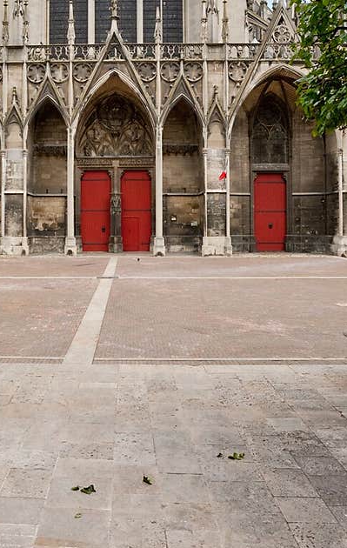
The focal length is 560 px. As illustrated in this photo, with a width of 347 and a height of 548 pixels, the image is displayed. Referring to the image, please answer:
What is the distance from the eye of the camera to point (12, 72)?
2395 centimetres

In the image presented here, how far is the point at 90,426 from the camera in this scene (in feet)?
15.6

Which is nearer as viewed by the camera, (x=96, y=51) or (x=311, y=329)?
(x=311, y=329)

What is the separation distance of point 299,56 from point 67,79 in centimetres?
2075

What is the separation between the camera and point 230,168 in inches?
1041

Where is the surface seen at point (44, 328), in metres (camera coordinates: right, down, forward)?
(-2.02, 0.82, 8.68)

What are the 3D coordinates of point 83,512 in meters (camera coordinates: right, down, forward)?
(-0.55, 1.41, 3.43)

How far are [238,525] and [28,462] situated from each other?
1.53m

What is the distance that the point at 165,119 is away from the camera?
26.1 m

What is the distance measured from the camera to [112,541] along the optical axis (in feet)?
10.3

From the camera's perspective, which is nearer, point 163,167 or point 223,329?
point 223,329

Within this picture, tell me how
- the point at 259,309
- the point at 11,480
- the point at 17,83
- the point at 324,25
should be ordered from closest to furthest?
the point at 11,480
the point at 324,25
the point at 259,309
the point at 17,83

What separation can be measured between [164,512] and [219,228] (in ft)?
71.2

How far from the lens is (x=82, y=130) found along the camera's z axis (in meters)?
26.3

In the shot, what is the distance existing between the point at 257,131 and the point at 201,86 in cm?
388

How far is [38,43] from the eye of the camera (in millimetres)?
24814

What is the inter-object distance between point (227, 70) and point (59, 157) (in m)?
8.60

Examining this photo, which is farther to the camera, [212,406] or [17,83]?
[17,83]

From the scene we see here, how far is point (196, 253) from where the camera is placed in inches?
1030

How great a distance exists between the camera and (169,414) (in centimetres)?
513

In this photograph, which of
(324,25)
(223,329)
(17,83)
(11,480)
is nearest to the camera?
(11,480)

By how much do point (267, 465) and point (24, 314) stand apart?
6.59 meters

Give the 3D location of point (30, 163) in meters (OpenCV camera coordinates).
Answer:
(-6.68, -5.18, 25.37)
